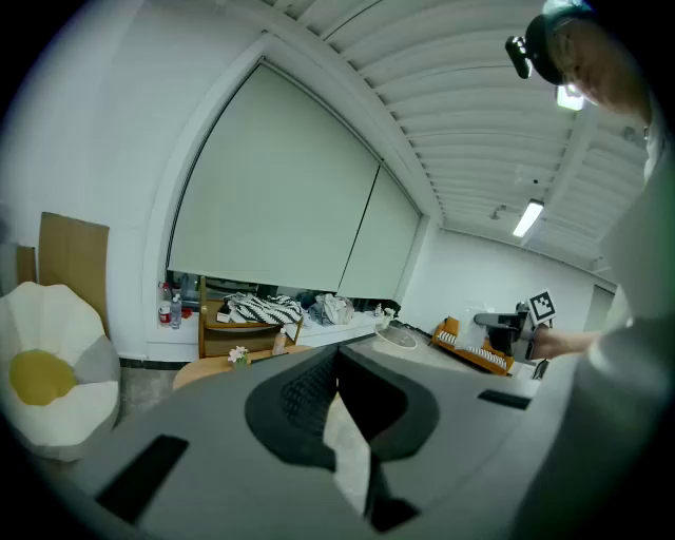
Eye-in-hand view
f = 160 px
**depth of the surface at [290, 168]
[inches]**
About 47.1 in from the camera.

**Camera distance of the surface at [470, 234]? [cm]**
The depth is 326.5 cm.

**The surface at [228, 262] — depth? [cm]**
I'd say 111.1 cm.

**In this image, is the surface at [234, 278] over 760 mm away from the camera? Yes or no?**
Yes

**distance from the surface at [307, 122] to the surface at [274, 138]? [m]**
0.370 m

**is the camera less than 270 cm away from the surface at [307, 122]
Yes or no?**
Yes

